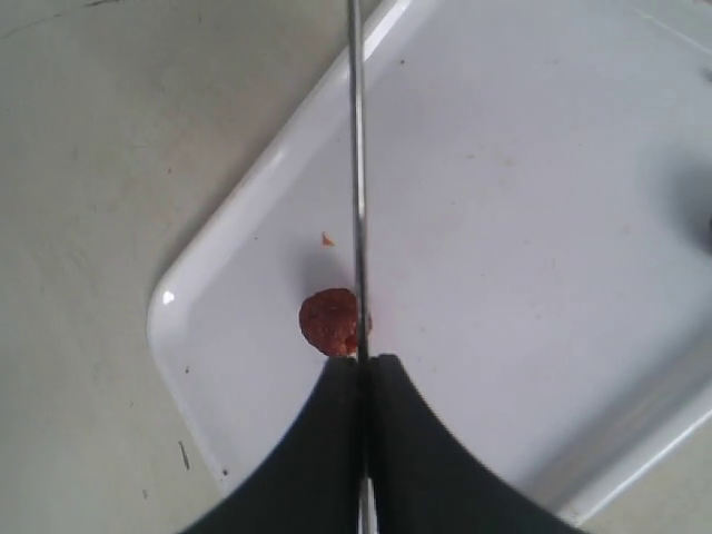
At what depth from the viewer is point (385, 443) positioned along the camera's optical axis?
0.273 feet

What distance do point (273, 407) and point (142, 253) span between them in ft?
0.402

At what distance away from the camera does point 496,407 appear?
0.629ft

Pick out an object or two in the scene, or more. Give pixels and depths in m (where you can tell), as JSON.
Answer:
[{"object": "tray", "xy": [533, 223], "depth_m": 0.196}, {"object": "skewer", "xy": [356, 167]}]

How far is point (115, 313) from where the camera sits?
306 mm

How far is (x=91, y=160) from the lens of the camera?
1.122ft

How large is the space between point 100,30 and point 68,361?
21.1cm

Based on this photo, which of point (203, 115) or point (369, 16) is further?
point (203, 115)

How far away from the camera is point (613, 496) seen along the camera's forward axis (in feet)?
0.560

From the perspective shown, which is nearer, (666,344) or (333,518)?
(333,518)

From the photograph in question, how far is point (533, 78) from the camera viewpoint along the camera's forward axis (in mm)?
205

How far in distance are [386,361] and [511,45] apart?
0.497 feet

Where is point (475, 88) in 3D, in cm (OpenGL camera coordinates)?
(4.8, 6.2, -21.7)

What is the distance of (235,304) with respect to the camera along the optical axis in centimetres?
26.1

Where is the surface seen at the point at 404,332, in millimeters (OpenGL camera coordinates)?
(20, -34, -214)

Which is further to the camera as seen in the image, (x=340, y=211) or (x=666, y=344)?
(x=340, y=211)

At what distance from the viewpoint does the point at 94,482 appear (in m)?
0.292

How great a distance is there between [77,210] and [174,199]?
0.085 metres
